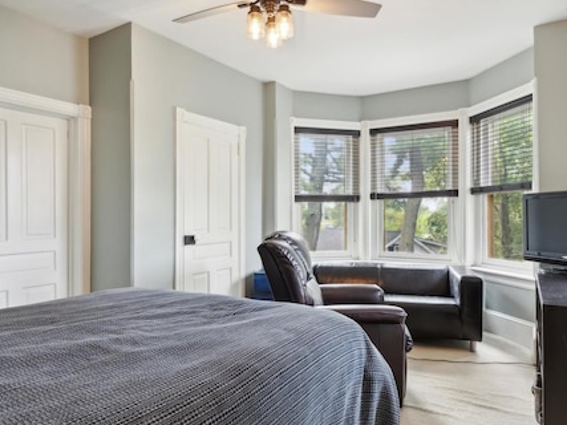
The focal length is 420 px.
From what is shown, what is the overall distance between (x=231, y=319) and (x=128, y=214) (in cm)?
196

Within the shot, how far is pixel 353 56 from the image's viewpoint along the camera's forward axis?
3.83m

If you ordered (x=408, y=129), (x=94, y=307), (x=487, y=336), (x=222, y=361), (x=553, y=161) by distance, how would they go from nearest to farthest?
(x=222, y=361) → (x=94, y=307) → (x=553, y=161) → (x=487, y=336) → (x=408, y=129)

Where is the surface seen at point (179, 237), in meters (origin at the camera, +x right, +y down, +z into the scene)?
(-0.89, 0.21, 3.63)

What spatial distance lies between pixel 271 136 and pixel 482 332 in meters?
2.85

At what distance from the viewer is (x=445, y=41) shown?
3496 millimetres

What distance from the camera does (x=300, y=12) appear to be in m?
3.01

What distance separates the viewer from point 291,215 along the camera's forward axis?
4857 millimetres

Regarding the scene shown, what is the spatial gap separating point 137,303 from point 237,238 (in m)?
2.46

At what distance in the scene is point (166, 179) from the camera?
352cm

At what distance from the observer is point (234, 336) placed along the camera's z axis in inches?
52.9

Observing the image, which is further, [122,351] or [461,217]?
[461,217]

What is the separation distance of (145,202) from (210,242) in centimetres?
82

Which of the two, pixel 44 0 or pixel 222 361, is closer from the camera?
pixel 222 361

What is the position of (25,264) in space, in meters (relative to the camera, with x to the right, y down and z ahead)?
(-1.90, 0.38, 3.14)

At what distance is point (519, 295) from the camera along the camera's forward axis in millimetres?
3752

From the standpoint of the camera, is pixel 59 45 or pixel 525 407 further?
pixel 59 45

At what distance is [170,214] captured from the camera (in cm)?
356

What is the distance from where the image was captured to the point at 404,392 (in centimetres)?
260

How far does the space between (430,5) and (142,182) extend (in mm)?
2469

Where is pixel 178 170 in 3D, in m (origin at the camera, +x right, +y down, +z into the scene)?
(-0.89, -0.36, 3.60)

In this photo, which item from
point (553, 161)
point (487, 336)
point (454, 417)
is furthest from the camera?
point (487, 336)

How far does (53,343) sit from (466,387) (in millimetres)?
2686
